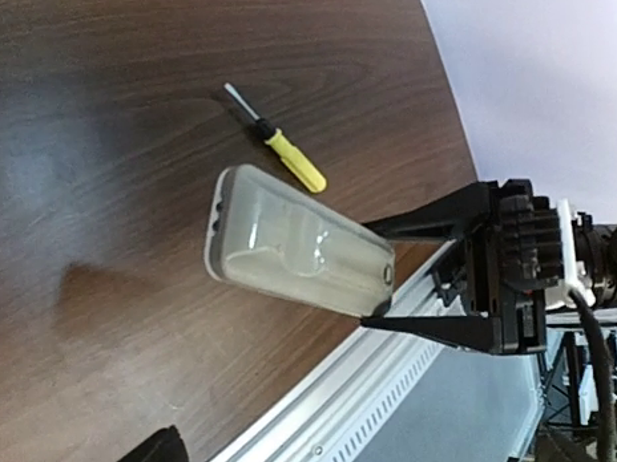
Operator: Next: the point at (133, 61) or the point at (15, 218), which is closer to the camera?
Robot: The point at (15, 218).
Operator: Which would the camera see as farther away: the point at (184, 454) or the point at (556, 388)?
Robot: The point at (556, 388).
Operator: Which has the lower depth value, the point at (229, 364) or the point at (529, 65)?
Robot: The point at (229, 364).
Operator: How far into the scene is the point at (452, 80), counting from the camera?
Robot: 30.8 in.
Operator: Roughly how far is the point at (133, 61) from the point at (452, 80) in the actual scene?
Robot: 24.7 in.
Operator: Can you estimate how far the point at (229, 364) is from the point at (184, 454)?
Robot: 11.2 in.
